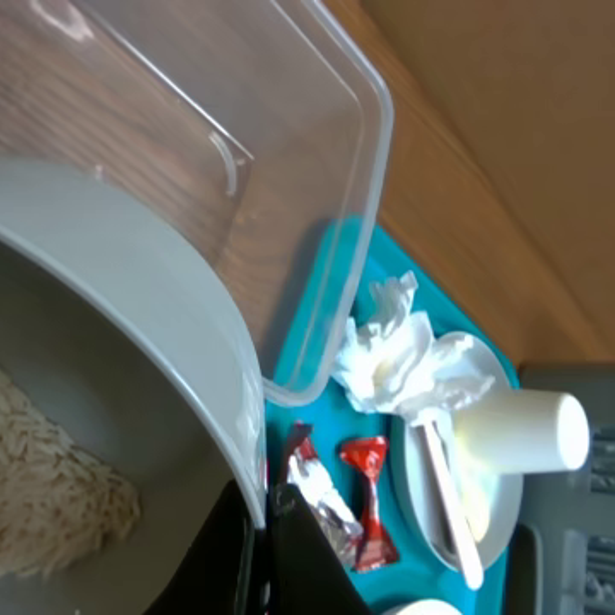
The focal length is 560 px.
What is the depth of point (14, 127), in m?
0.260
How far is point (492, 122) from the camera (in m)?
0.529
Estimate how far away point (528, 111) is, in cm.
50.8
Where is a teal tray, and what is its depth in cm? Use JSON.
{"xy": [417, 579], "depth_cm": 40.5}
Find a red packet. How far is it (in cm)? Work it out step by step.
Position in the image: (364, 451)
Endpoints: (362, 439), (376, 567)
Apparent size = √((376 − 362)² + (567 − 439)²) = 129 px
Real size ≈ 8.3 cm
Distance from the camera = focal length × real size / apparent size = 560 × 8.3 / 129 = 36.0 cm
